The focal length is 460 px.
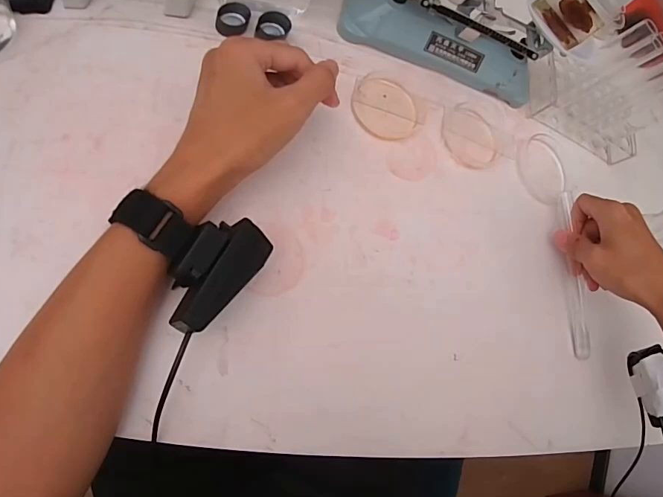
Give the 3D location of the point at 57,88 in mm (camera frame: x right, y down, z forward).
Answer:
(-200, -126, 280)

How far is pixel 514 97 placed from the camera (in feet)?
1.334

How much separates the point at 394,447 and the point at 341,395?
5.9cm

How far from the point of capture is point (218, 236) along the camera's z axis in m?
0.244

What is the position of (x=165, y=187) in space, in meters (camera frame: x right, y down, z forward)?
(-0.090, -0.035, 0.238)

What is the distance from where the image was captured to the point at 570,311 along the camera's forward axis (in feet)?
1.286

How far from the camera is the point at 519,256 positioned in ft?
1.254

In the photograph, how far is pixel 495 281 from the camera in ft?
1.206

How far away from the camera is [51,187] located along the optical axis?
26.5 cm

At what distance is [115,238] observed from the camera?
22.4 centimetres

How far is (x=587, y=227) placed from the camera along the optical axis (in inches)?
14.87

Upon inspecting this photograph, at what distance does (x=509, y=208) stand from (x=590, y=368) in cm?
17.9

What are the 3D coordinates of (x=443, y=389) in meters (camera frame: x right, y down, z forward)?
(0.086, 0.107, 0.332)

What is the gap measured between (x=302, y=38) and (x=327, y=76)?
0.115 m

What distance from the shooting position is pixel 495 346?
0.355 m
